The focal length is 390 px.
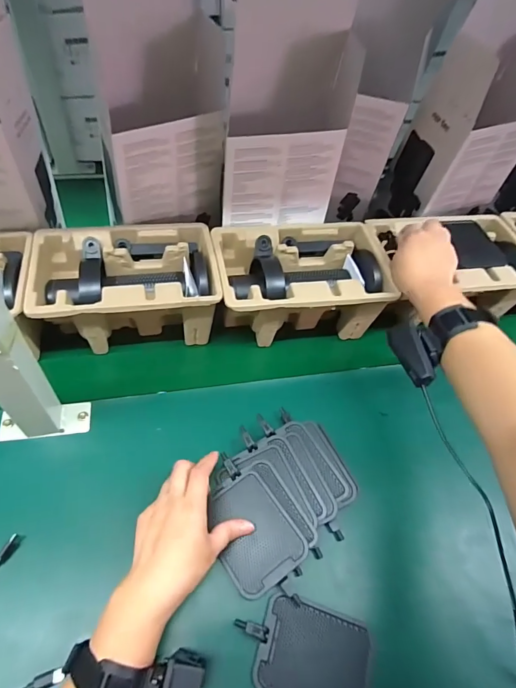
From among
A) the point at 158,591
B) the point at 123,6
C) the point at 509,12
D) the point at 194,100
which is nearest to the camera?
the point at 158,591

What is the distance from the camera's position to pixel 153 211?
1.667ft

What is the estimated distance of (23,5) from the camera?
20.98 inches

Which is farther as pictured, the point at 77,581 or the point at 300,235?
the point at 300,235

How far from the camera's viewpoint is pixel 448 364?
42.5cm

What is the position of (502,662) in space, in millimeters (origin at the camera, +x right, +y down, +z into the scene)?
(216, 286, 364)

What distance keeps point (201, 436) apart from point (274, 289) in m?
0.21

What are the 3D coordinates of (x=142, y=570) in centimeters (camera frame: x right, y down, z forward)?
(-10.0, 19.2, 31.7)

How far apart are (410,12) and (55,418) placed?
0.74 m

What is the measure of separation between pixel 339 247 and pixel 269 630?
45.5 centimetres

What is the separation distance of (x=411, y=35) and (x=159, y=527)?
2.431 feet

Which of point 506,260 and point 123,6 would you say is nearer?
point 123,6

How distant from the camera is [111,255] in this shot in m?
0.48

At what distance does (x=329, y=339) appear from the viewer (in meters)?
0.60

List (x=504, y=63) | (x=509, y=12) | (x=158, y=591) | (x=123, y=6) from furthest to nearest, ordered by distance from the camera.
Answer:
(x=509, y=12), (x=504, y=63), (x=123, y=6), (x=158, y=591)

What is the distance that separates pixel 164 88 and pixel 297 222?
261 millimetres

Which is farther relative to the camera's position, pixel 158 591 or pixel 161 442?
pixel 161 442

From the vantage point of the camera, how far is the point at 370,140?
0.60 metres

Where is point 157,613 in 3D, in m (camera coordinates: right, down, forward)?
(-0.083, 0.217, 0.302)

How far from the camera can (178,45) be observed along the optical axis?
504 millimetres

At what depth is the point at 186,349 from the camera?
563 millimetres

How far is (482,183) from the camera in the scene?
0.64 meters

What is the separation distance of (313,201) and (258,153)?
11.4 cm
